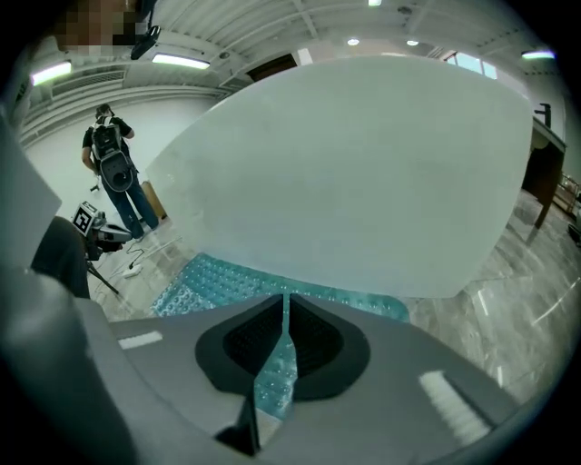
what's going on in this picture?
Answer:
a fisheye view over a grey gripper shows a big pale panel above a bumpy teal mat on a shiny floor, with a person wearing a backpack standing off to the left in a white-walled room.
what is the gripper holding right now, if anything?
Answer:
nothing that i can see
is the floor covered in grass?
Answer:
no, it's shiny tile
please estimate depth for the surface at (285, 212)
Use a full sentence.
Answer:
From where the picture was taken, the surface at (285, 212) is about 14.5 in away.
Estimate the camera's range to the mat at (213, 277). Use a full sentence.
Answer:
The mat at (213, 277) sits 25.2 in from the camera.
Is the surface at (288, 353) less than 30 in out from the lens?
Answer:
yes
